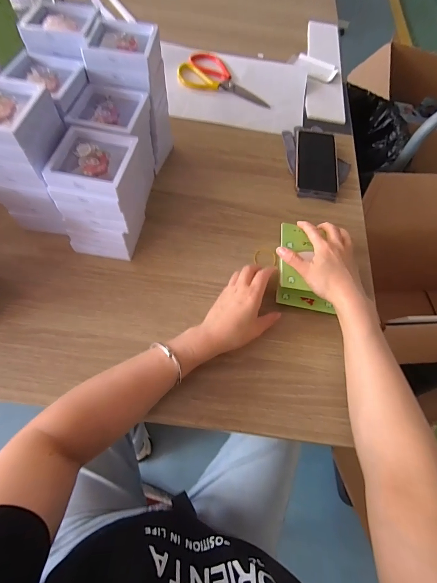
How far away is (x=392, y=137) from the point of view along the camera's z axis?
3.499 ft

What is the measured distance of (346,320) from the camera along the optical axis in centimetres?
36.8

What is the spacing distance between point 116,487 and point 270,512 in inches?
10.62

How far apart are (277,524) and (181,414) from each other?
13.41 inches

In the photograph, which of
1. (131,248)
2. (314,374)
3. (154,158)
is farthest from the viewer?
(154,158)

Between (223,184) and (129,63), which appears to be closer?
(129,63)

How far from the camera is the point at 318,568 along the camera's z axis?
83.7 cm

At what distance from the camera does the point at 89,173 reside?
14.14 inches

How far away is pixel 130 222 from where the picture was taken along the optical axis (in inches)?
16.03

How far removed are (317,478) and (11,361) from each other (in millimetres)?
928

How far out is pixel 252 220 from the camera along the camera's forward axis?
19.95 inches

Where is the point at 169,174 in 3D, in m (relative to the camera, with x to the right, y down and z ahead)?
(-0.087, -0.210, 0.537)

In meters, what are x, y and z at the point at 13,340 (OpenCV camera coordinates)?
(-0.268, 0.064, 0.390)

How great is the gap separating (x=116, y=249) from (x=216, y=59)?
550 mm

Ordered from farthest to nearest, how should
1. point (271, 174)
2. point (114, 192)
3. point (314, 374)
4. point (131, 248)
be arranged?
point (271, 174), point (131, 248), point (314, 374), point (114, 192)

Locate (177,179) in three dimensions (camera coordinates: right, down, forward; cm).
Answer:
(-7.3, -20.0, 53.5)

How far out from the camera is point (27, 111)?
0.326 meters

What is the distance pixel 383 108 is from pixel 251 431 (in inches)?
48.76

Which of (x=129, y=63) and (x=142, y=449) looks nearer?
(x=129, y=63)

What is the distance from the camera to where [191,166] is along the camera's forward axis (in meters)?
0.551

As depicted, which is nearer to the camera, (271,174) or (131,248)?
(131,248)

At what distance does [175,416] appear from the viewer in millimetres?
360

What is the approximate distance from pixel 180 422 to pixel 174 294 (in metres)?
0.175
